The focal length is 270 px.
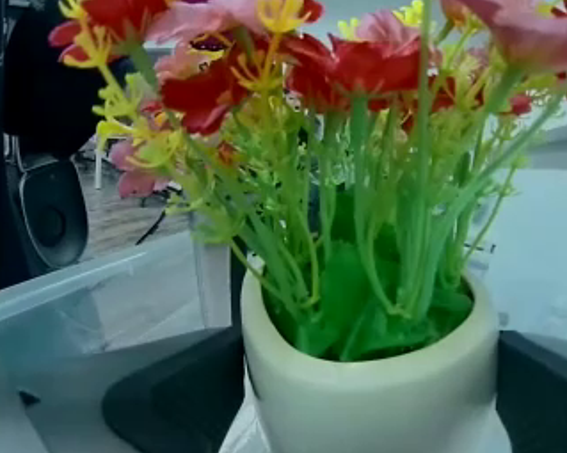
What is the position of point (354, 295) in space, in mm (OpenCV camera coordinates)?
(21, 22, 80)

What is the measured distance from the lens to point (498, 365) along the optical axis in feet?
0.215

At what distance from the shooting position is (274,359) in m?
0.076

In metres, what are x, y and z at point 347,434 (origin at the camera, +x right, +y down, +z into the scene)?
(0.014, 0.057, 0.063)

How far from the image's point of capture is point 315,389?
0.066 m

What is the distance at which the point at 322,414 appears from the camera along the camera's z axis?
66 millimetres

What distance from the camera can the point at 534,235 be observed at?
1021 millimetres

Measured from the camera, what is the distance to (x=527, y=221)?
1141 millimetres

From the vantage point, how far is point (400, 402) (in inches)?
2.32

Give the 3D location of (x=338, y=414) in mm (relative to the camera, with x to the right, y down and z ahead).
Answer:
(12, 50, 63)

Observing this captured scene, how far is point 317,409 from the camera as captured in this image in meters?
0.066

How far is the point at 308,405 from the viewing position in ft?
0.222
